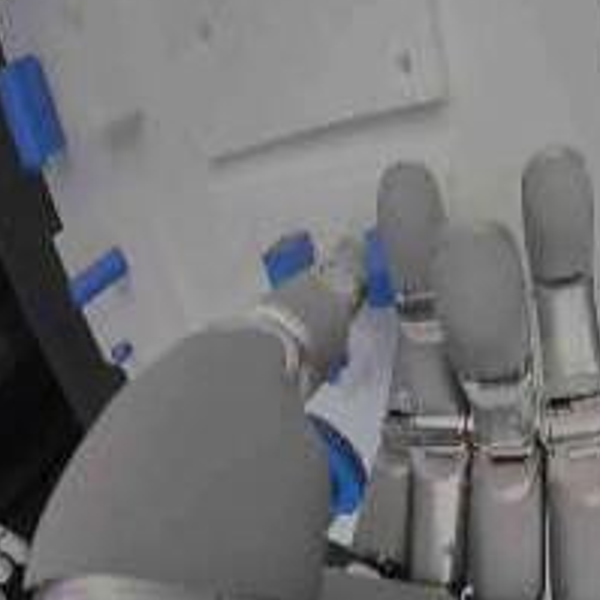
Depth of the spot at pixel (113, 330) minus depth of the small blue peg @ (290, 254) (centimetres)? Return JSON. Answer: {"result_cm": 16.6}
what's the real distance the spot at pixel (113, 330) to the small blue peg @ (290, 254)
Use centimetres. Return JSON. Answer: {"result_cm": 22.6}
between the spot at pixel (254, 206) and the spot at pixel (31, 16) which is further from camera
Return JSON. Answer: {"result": "spot at pixel (31, 16)"}
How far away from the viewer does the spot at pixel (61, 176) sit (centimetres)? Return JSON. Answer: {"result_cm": 29.4}
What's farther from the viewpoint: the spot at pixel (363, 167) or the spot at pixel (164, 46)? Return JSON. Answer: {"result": "spot at pixel (164, 46)"}
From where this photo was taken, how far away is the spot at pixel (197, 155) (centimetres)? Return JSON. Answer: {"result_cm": 19.3}
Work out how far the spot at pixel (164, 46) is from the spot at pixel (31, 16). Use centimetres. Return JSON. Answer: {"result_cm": 15.3}
